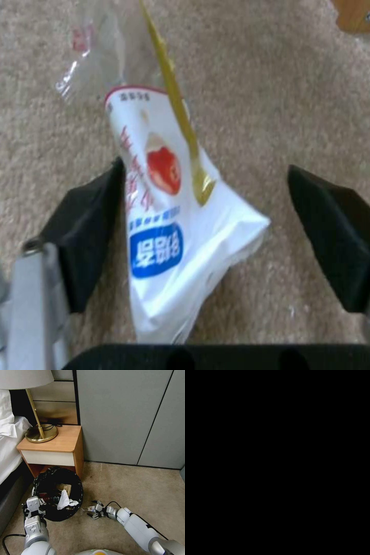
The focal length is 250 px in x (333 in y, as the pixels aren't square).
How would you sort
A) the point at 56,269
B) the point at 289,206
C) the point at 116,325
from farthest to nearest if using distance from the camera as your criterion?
the point at 289,206 > the point at 116,325 > the point at 56,269

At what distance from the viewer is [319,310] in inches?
4.83

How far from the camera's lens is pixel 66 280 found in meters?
0.083

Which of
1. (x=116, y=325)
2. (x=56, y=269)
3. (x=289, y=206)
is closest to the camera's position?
(x=56, y=269)

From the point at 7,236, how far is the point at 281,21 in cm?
23.5

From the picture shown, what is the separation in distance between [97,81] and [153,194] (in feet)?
0.296

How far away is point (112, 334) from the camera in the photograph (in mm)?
103

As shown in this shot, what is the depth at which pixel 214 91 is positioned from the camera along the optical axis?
0.558ft

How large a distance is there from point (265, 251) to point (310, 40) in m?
0.165

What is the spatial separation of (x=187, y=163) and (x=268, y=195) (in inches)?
2.69

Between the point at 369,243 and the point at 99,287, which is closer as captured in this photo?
the point at 369,243

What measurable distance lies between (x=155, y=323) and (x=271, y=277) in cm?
7.0

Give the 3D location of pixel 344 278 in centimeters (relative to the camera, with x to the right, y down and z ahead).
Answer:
(5.9, 2.6, 9.1)

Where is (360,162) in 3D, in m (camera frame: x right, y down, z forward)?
(0.121, -0.012, 0.169)

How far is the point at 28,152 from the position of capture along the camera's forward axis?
125mm

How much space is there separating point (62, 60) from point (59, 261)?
110mm

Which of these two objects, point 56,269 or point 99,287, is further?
point 99,287

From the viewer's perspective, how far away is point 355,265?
8.5 centimetres

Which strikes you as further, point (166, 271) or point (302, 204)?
point (302, 204)

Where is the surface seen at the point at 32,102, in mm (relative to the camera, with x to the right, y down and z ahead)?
(-84, -34, 137)

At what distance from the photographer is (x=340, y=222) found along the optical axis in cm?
9.4

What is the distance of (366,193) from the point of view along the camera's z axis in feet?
0.521

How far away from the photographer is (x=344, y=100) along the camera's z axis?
0.193 metres
